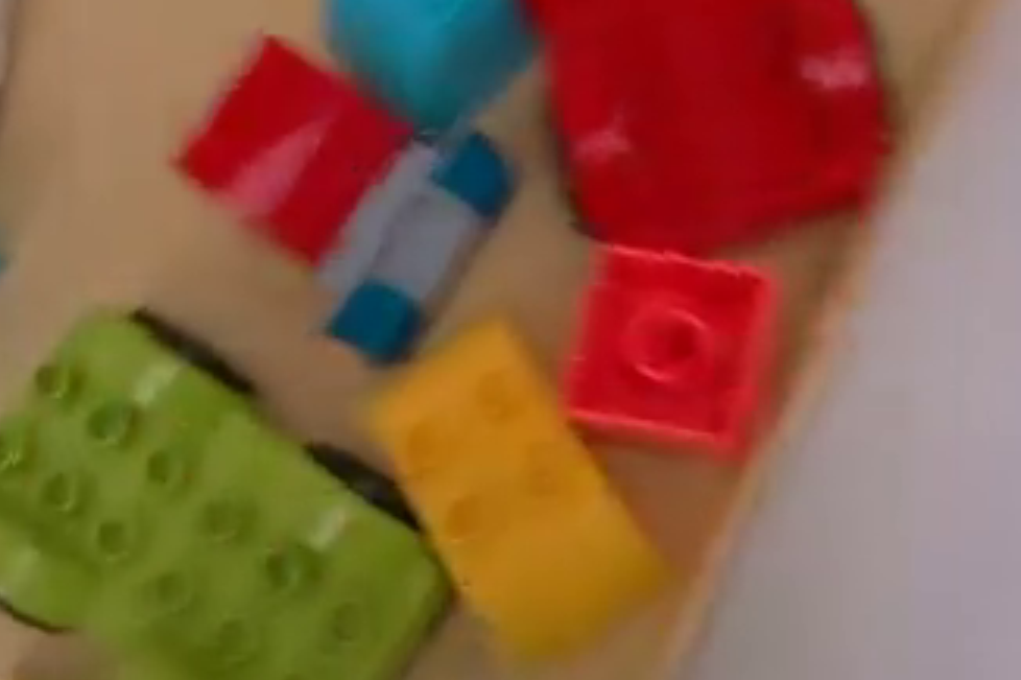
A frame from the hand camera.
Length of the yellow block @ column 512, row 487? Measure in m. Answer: 0.060 metres.
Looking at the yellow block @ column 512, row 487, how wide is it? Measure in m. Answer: 0.032 metres.
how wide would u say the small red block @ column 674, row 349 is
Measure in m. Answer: 0.034 metres.
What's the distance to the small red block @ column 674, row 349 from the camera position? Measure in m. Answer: 0.214 metres.
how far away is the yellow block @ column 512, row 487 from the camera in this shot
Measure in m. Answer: 0.215 metres.
